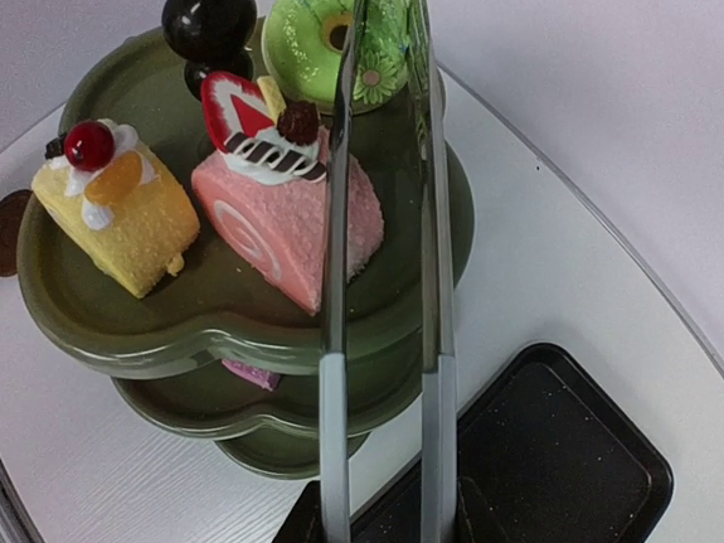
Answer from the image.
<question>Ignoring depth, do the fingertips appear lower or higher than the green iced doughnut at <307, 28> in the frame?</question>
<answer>lower</answer>
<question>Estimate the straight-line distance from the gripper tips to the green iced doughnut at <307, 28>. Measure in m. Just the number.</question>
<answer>0.150</answer>
